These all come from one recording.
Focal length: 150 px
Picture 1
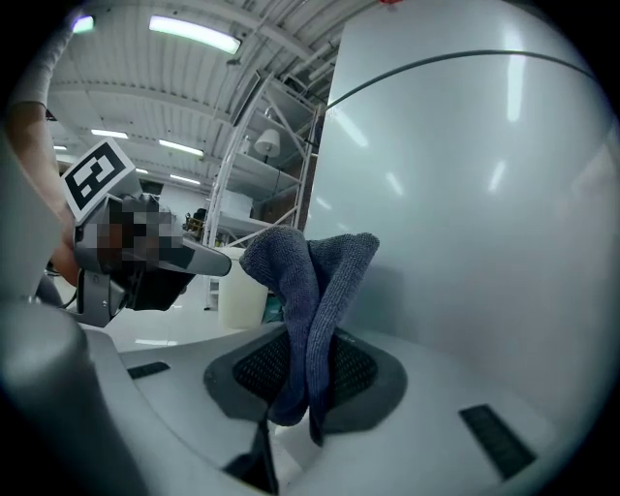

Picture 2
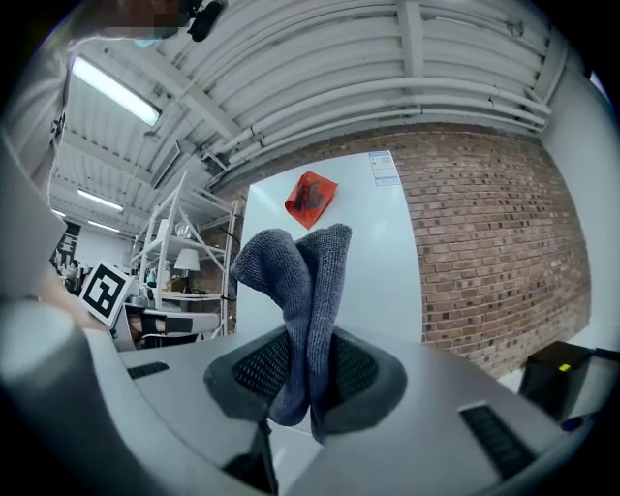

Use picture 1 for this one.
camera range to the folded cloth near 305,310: 8.0 centimetres
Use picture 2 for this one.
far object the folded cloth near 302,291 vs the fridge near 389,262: The fridge
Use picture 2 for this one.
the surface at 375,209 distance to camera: 34.6 centimetres
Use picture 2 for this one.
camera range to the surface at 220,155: 139.1 centimetres
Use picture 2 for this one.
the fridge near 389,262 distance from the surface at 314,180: 31.1 centimetres
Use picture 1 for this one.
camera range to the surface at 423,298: 8.0 centimetres
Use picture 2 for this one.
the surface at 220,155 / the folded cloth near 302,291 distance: 203.5 centimetres
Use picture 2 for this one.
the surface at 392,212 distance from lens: 32.9 centimetres
